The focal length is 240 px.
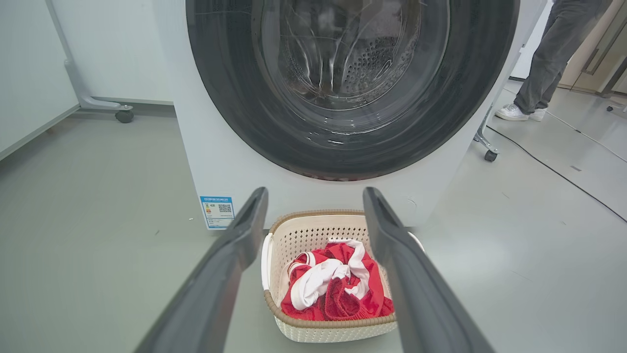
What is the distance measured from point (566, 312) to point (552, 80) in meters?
1.709

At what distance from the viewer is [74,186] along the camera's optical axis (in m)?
0.695

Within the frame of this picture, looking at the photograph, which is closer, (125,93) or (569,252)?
(569,252)

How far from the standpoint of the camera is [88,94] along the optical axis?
3.389ft

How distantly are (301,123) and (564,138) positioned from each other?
2.072 meters

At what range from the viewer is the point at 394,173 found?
0.538m

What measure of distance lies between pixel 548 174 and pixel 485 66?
45.40 inches

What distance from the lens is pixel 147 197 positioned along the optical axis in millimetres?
698

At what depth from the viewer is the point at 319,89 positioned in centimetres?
45.6

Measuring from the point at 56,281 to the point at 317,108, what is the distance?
0.650 meters

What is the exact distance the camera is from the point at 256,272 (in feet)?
1.796

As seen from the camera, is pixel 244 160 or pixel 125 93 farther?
pixel 125 93

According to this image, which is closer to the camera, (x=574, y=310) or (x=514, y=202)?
(x=574, y=310)

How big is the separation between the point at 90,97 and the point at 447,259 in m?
1.574

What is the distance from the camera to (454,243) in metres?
0.699

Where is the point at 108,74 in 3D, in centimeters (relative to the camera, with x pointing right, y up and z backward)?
(-88.8, 48.7, -98.9)

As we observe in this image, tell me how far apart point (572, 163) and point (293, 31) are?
5.528 feet

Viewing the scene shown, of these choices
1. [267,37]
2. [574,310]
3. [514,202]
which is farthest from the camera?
[514,202]

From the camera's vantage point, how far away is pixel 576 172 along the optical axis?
1153 mm

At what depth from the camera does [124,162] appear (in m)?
0.817

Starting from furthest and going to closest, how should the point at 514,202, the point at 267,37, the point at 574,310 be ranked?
the point at 514,202, the point at 574,310, the point at 267,37

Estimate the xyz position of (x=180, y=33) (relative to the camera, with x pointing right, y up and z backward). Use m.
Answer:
(-0.201, 0.232, -0.350)

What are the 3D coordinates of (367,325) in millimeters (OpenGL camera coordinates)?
(84, -215, -367)
